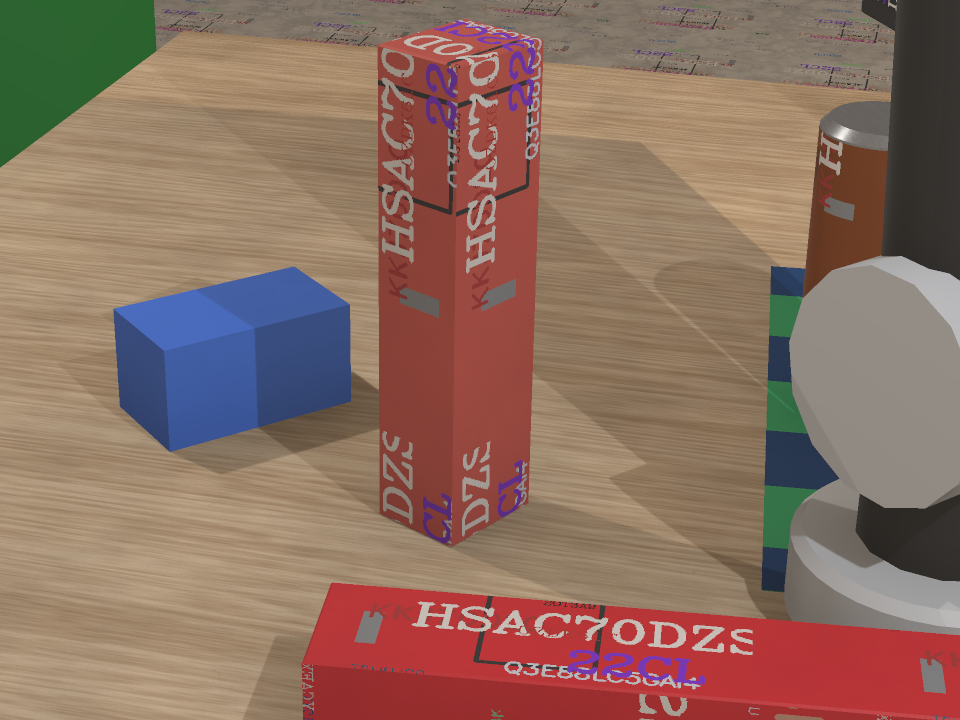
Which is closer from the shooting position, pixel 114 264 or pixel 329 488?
pixel 329 488

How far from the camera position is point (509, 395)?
75.6cm

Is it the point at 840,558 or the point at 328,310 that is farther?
the point at 328,310

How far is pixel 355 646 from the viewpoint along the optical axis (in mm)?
631

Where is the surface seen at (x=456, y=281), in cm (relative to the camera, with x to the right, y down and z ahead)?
(-0.8, -2.8, 70.9)

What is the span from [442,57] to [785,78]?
276.4 cm

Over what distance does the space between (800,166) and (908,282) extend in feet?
1.752

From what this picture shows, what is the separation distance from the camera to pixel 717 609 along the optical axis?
0.722m

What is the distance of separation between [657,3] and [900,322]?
322.6 centimetres

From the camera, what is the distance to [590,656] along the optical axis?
62.8cm

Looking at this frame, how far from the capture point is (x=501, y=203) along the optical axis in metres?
0.716

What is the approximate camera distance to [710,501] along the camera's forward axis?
79.4cm

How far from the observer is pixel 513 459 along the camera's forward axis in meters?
0.771

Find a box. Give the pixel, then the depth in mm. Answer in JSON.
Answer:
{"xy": [457, 274], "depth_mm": 708}

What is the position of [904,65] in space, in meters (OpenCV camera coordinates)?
(0.135, -0.094, 0.627)

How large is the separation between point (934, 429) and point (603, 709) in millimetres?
139

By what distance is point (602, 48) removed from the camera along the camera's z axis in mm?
3508

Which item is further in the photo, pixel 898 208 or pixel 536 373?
pixel 536 373
